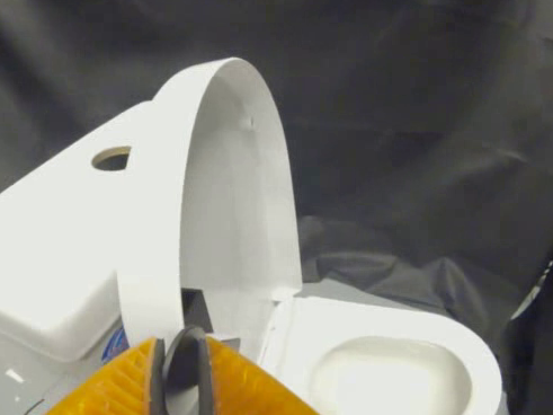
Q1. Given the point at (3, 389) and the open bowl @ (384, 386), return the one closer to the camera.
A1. the open bowl @ (384, 386)

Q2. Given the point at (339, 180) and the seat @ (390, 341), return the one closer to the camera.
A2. the seat @ (390, 341)

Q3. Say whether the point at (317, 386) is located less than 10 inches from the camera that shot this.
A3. Nope.

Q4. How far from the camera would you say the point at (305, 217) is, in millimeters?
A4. The camera is 1128 millimeters from the point at (305, 217).

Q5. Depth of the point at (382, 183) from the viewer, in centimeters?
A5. The camera is 103.3 centimeters from the point at (382, 183).

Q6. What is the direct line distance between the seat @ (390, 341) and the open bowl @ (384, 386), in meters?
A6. ~0.108 meters

